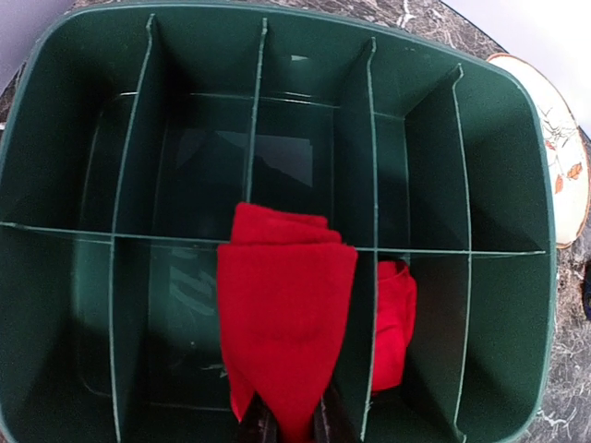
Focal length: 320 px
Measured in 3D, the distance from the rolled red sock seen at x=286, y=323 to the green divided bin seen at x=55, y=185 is 0.160 meters.
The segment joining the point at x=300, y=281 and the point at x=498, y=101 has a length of 0.198 meters.
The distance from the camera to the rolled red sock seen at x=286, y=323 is 0.074 meters.
